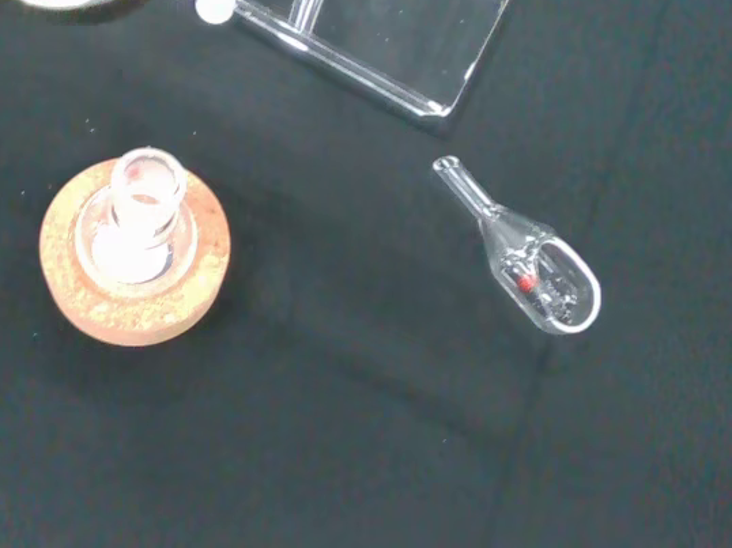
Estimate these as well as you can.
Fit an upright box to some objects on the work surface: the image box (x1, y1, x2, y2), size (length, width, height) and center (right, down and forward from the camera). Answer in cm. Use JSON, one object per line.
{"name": "cork ring stand", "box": [39, 148, 231, 347], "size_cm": [7.7, 7.4, 8.7], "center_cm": [-9.3, -1.3, 33.1]}
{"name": "clear glass scoop", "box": [434, 156, 601, 335], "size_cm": [10.6, 3.2, 2.1], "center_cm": [7.0, -1.5, 41.4]}

